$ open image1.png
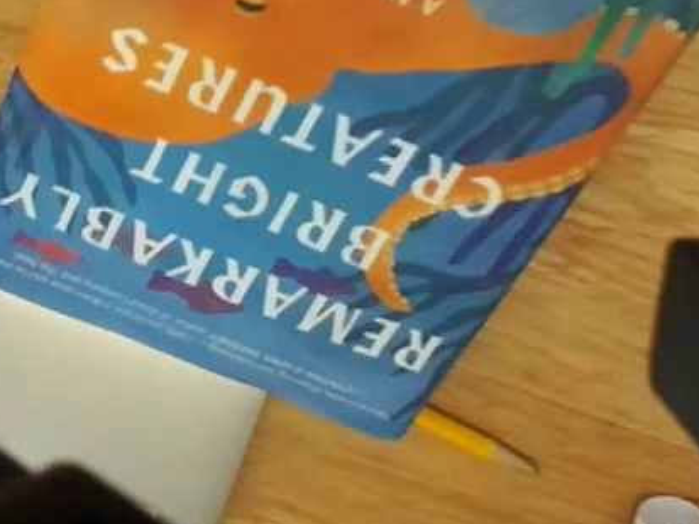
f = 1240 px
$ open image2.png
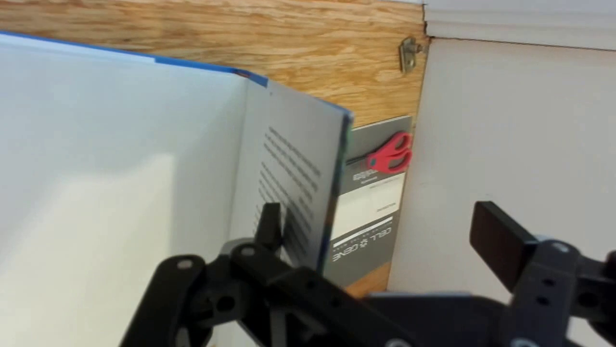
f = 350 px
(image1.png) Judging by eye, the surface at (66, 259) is 0.395 metres from the camera.
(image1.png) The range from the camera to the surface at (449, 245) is 0.379 metres.
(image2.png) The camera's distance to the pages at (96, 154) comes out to 0.199 metres.
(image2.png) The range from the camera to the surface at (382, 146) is 0.407 metres.
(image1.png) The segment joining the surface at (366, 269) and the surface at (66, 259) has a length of 0.095 metres.
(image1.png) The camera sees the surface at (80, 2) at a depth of 0.350 metres.
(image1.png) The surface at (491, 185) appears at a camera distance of 0.367 metres.
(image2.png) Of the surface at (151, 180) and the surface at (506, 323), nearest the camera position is the surface at (506, 323).
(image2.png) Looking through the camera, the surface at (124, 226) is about 0.221 metres away.
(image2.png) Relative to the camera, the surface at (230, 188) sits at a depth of 0.262 metres.
